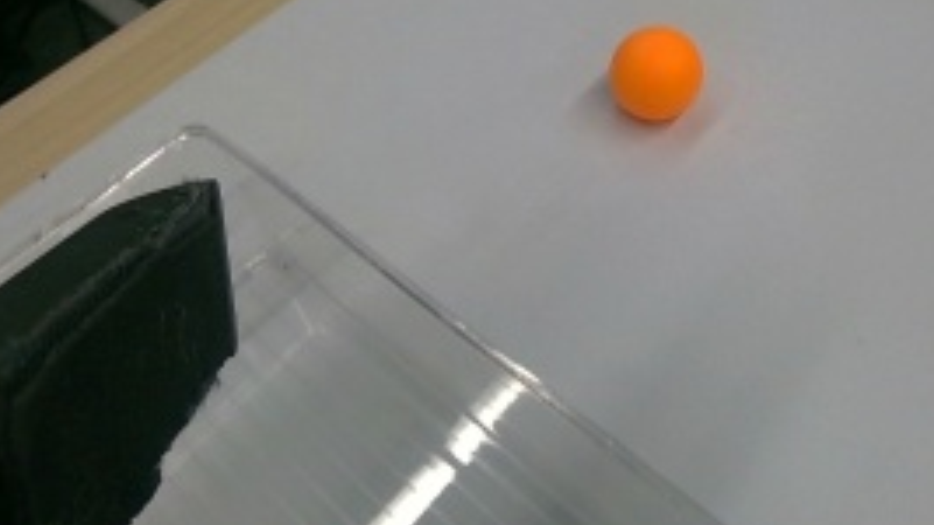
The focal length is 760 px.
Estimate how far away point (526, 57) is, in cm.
38.8
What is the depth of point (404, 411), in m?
0.273
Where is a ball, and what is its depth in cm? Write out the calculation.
Location: (659, 71)
Opposite edges: (657, 26), (657, 124)
Apparent size = 124 − 26 = 98 px
True size ≈ 4.2 cm
Depth = focal length × true size ÷ apparent size = 760 × 4.2 ÷ 98 = 32.6 cm
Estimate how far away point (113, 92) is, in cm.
43.7
